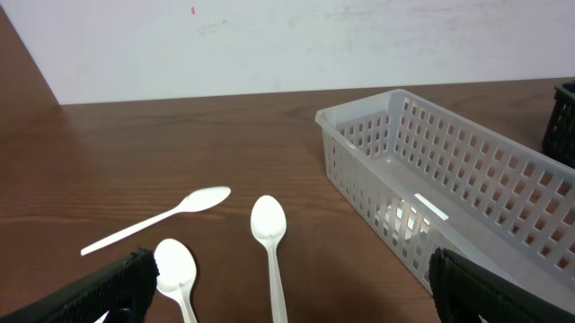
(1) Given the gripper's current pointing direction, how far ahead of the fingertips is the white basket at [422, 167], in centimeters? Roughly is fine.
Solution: approx. 25 cm
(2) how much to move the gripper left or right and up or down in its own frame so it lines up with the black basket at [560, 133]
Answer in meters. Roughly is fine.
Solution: right 0.33 m, down 0.05 m
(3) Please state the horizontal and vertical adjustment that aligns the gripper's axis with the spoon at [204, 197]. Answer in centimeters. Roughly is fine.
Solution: left 10 cm, down 13 cm
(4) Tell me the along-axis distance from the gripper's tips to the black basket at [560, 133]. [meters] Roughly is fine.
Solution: approx. 0.26 m
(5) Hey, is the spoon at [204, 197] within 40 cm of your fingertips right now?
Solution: yes
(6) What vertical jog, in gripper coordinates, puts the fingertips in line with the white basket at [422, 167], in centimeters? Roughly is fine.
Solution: down 9 cm
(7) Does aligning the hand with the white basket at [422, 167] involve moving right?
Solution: yes
